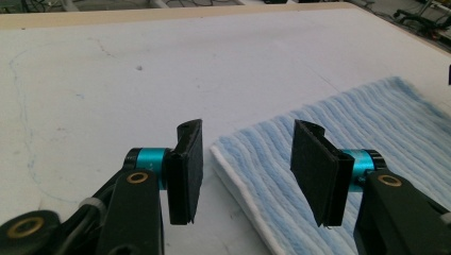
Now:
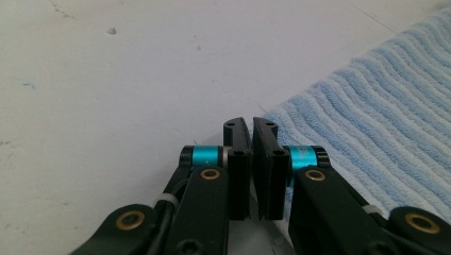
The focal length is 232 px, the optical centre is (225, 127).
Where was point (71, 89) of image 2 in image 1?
[108, 102]
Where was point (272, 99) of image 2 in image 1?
[244, 124]
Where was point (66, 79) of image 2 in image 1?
[105, 95]
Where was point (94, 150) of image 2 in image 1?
[119, 141]
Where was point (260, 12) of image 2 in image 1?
[244, 67]
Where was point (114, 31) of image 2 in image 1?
[140, 68]
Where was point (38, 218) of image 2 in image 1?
[80, 176]
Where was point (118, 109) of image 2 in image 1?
[138, 118]
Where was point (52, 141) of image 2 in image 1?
[92, 132]
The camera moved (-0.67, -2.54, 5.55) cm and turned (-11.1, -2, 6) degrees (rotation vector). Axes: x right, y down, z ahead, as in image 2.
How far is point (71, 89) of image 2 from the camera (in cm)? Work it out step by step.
Match in image 1: (108, 102)
Lens distortion: small
Without the rotation = (108, 102) rotated by (11.1, 2, -6) degrees = (110, 68)
Disparity in x = 110 − 71 = 39 px
Pixels from centre = 110 − 225 = -115 px
Depth = (focal length × move right − pixels from centre × move ahead) / disparity = (232 × (-0.67) − (-115) × 5.55) / 39 = (-155.44 − (-638.25)) / 39 = 482.81 / 39 = 12.4 cm
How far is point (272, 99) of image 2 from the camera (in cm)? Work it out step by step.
Match in image 1: (244, 124)
Lens distortion: small
Without the rotation = (244, 124) rotated by (11.1, 2, -6) degrees = (250, 76)
Disparity in y = 76 − 99 = -23 px
Pixels from centre = 76 − 127 = -51 px
Depth = (focal length × move down − pixels from centre × move ahead) / disparity = (232 × (-2.54) − (-51) × 5.55) / (-23) = (-589.28 − (-283.05)) / (-23) = -306.23 / (-23) = 13.3 cm
